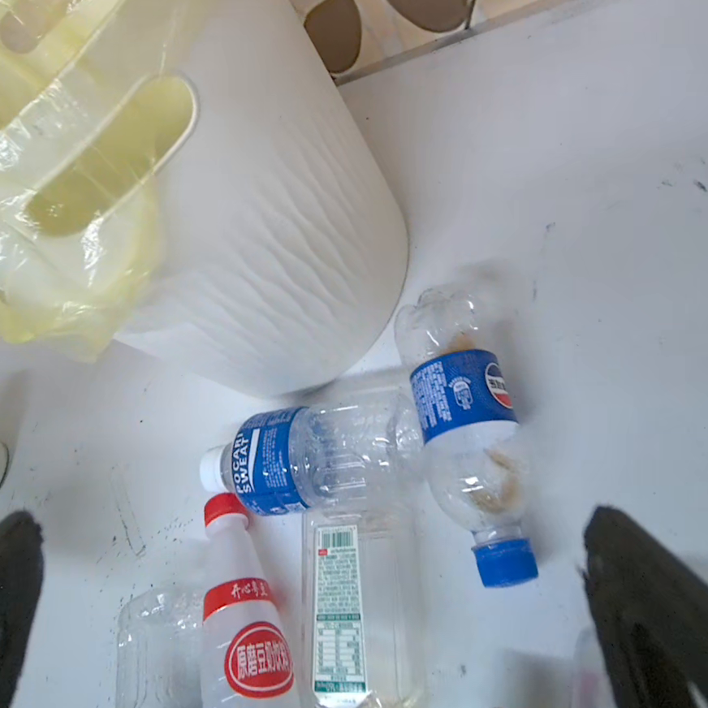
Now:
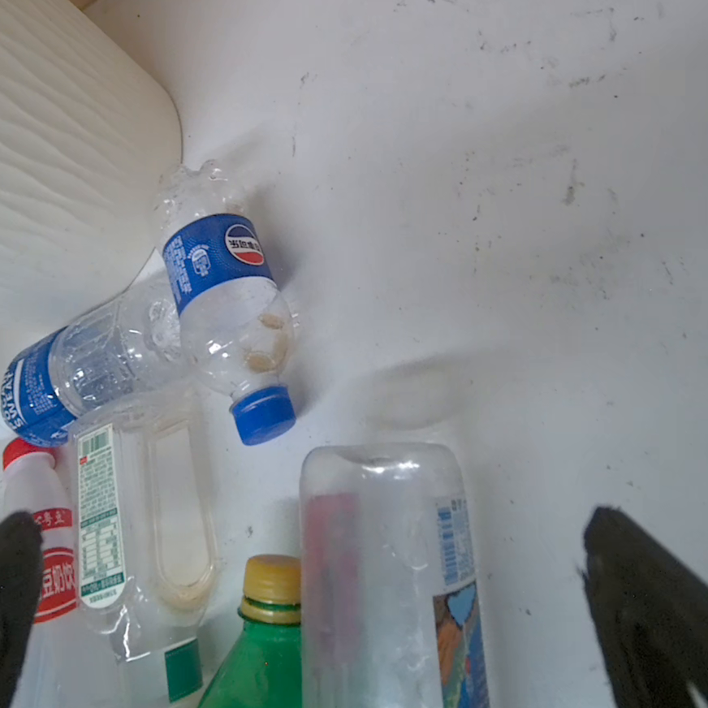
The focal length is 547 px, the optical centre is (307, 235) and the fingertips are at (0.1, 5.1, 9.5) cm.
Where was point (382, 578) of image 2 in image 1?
out of view
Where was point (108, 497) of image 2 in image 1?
[350, 599]
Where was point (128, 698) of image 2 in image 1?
out of view
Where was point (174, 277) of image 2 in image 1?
[429, 399]
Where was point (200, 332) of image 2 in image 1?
[444, 459]
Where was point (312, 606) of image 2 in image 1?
out of view
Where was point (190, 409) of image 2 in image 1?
[399, 519]
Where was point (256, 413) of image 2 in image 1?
[503, 562]
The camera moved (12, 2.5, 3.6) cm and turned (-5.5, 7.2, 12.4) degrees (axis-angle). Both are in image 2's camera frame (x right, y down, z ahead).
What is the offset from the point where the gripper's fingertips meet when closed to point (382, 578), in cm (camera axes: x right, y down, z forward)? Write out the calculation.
In image 1: out of view, so can't triangulate
Depth ≈ 20.4 cm
Right of the camera ≈ 2.8 cm
Down from the camera ≈ 11.9 cm
From the fingertips = (right, down, depth) − fingertips = (2.8, 11.9, 20.4) − (0.1, 5.1, 9.5) = (2.7, 6.8, 10.9) cm
Is that point where the fingertips would close? no
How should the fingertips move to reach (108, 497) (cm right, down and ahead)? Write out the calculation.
In image 1: (350, 599)
Lens distortion: small
Corrected for the turn = (350, 599) rotated by (5.5, -7.2, -12.4) degrees = (348, 516)
Disparity in x = 348 − 108 = 240 px
Pixels from centre = 348 − 307 = 41 px
Depth = (focal length × move right − pixels from centre × move ahead) / disparity = (547 × 12 − 41 × 3.6) / 240 = (6564 − 147.6) / 240 = 6416.4 / 240 = 26.7 cm
Right of the camera ≈ -9.8 cm
Down from the camera ≈ 11.9 cm
From the fingertips = (right, down, depth) − fingertips = (-9.8, 11.9, 26.7) − (0.1, 5.1, 9.5) = (-9.9, 6.8, 17.2) cm
Is that point where the fingertips would close? no
